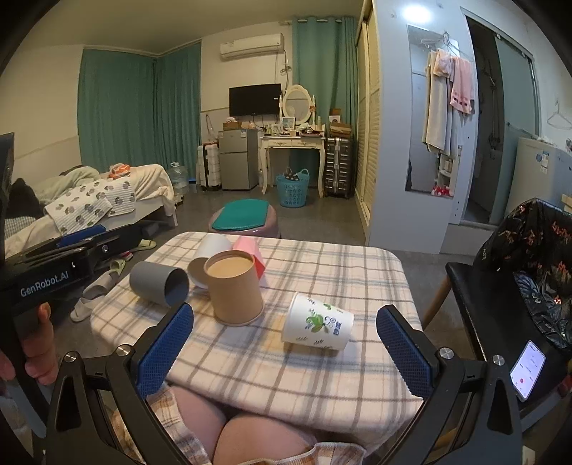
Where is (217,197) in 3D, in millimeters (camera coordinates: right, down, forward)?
(-853, -535, 2624)

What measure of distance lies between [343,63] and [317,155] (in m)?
1.352

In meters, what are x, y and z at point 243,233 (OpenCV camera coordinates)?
(-0.138, -0.022, 0.712)

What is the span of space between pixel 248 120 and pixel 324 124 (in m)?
1.032

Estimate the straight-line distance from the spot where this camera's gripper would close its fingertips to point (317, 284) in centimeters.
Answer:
27.8

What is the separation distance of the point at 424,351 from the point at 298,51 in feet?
10.647

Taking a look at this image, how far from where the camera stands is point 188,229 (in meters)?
1.830

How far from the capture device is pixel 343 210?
2211mm

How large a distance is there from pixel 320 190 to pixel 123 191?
205.3 centimetres

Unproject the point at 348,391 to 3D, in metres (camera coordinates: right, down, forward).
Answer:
(0.074, 0.180, 0.210)

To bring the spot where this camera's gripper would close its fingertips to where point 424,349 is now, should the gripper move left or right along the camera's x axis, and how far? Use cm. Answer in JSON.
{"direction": "right", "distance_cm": 5.2}

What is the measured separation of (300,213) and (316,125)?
4.105ft

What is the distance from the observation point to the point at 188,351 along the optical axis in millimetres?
261

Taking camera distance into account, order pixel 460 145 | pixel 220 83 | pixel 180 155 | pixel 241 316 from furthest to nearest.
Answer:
1. pixel 180 155
2. pixel 220 83
3. pixel 460 145
4. pixel 241 316

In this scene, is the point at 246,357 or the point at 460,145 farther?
the point at 460,145

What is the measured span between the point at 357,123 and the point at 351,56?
96.5cm

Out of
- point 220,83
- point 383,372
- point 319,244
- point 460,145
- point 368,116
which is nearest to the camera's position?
point 383,372

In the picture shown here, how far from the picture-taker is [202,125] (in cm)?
289.6

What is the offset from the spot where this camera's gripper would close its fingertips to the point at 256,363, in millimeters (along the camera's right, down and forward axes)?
(-39, 123, 123)

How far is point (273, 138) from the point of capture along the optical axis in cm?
238.8

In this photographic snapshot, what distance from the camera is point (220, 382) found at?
0.223m

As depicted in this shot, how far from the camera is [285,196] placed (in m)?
2.200

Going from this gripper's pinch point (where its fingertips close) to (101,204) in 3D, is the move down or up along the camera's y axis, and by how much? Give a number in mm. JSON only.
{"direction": "up", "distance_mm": 255}

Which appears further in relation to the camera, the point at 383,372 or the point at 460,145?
the point at 460,145

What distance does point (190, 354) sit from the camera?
0.256 m

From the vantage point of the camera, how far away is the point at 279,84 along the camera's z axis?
2.360 metres

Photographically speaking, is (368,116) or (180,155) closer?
(368,116)
